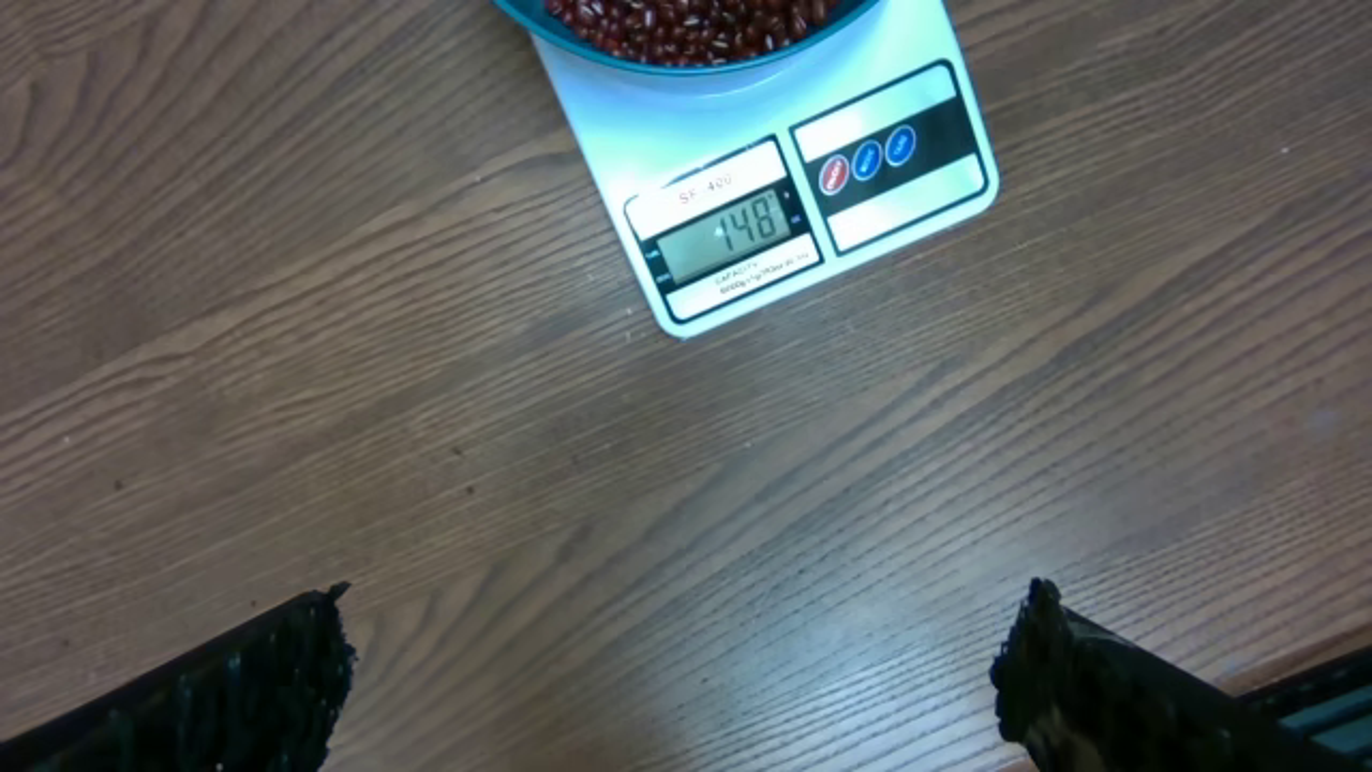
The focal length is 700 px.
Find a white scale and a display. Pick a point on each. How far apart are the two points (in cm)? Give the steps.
White scale: pixel (794, 164), depth ≈ 28.2 cm
Display: pixel (744, 226), depth ≈ 28.8 cm
Offset in the image plane ≈ 3.1 cm
Depth offset = 28.8 - 28.2 = 0.6 cm
Distance = sqrt(offset in the image plane^2 + depth offset^2) = sqrt(3.1^2 + 0.6^2) = 3.2 cm
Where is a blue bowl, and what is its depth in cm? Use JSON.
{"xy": [569, 43], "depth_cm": 23.3}
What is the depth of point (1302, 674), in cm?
32.0
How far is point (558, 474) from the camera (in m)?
0.321
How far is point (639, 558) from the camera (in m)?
0.325
